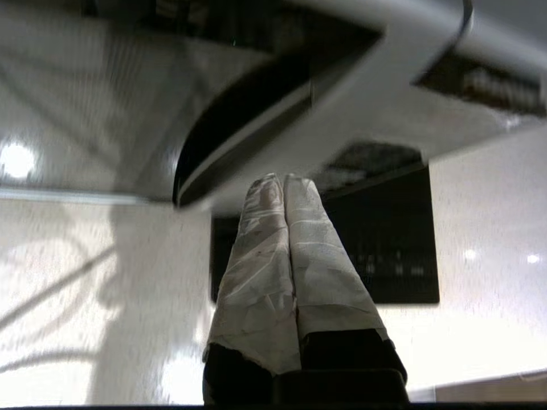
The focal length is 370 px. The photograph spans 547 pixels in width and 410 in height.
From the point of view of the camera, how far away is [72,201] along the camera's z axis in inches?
12.10

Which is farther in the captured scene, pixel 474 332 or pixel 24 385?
pixel 474 332

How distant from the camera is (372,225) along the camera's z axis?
0.460 meters

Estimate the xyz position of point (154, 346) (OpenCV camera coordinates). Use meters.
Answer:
(-0.106, 0.126, 0.318)

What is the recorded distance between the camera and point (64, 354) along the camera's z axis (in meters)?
0.284

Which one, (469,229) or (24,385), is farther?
(469,229)

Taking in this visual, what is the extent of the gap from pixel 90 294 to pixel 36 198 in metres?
0.092

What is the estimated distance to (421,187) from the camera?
1.706 feet

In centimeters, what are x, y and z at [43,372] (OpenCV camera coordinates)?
(-18.1, 13.2, 27.5)

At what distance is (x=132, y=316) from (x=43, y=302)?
0.072 m

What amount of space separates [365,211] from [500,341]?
303 mm

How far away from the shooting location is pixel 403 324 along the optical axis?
1.528 ft

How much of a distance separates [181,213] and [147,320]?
0.102 metres

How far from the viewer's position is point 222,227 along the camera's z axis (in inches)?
14.39

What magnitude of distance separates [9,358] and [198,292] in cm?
15.7

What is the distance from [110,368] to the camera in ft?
0.978

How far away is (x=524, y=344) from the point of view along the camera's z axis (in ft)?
1.902

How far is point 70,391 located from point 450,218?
1.695ft

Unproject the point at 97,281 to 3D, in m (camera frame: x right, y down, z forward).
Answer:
(-0.151, 0.065, 0.305)

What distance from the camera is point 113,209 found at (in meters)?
0.322
